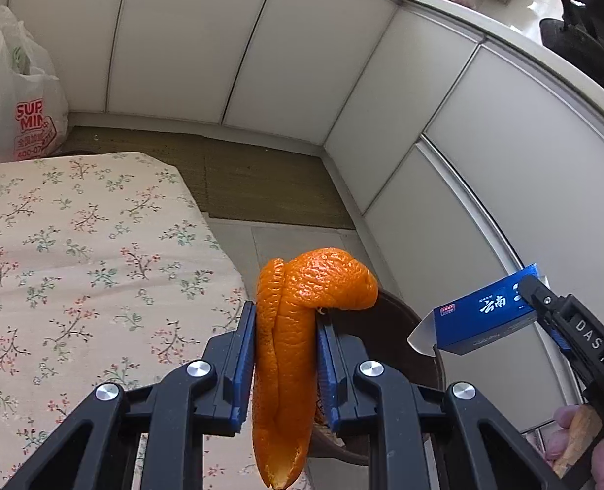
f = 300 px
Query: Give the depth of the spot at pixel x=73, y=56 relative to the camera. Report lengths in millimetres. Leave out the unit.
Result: 562
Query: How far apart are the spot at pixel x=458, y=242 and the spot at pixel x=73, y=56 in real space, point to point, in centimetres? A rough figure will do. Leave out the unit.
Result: 114
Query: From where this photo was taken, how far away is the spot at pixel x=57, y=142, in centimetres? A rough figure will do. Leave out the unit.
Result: 65
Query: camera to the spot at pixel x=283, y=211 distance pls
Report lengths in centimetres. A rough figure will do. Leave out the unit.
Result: 92
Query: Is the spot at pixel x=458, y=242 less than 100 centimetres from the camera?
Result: Yes.
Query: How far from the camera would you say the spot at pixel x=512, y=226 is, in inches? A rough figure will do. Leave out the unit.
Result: 19
